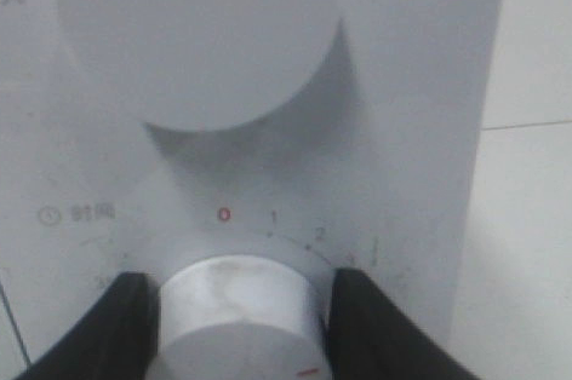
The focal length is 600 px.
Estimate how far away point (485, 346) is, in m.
0.259
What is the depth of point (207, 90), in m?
0.086
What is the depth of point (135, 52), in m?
0.083
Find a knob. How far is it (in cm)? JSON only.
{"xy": [198, 1], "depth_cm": 7.9}
